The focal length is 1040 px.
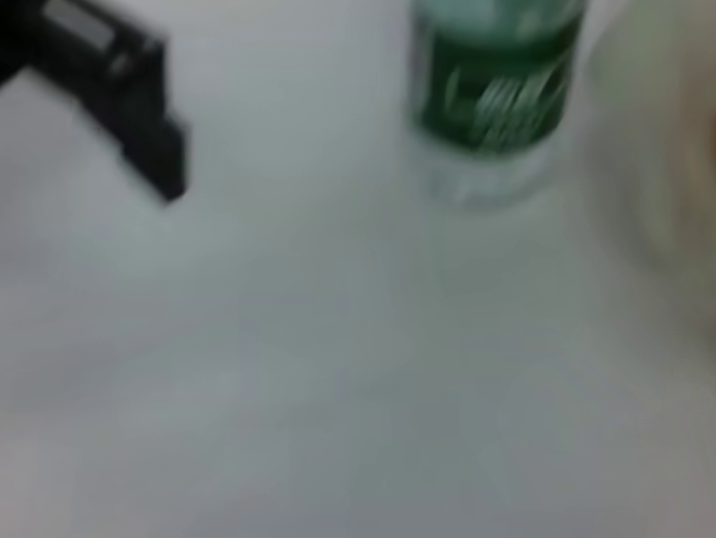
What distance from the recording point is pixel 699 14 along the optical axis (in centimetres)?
39.0

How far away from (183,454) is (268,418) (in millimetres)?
29

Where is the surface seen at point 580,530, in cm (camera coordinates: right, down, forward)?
(6.8, 7.9, 31.9)

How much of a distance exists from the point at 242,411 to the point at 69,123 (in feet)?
0.49

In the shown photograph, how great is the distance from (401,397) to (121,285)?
109 mm

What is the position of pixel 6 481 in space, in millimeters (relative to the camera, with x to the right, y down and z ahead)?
(-111, 67, 333)

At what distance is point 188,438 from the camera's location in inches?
13.35

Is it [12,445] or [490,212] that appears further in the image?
[490,212]

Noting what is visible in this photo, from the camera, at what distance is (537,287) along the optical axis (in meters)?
0.37

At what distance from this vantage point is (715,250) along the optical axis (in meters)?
0.37

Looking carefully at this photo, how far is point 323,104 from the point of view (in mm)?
422

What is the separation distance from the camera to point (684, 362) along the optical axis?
0.35 meters

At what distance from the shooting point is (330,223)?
1.273ft

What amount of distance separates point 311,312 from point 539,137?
0.10 meters

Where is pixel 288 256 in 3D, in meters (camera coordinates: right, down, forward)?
(-0.025, -0.005, 0.380)

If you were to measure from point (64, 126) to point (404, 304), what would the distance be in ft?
0.52

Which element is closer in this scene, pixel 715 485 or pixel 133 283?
pixel 715 485

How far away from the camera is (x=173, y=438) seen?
0.34m

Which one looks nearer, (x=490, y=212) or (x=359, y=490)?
(x=359, y=490)

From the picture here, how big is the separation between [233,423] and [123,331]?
0.05 m

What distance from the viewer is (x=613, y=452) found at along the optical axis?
13.11 inches
